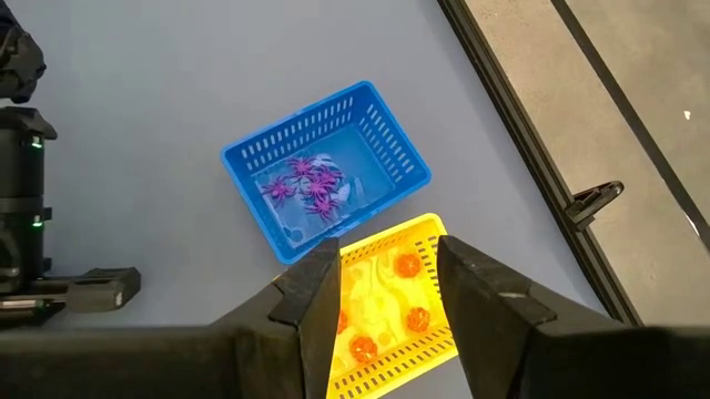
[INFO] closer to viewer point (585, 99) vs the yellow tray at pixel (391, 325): the yellow tray at pixel (391, 325)
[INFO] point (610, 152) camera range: 145 cm
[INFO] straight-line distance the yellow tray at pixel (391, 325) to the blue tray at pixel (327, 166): 16 cm
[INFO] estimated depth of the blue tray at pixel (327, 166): 36 cm
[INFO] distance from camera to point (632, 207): 140 cm
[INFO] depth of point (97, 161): 33 cm
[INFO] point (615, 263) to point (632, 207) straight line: 25 cm
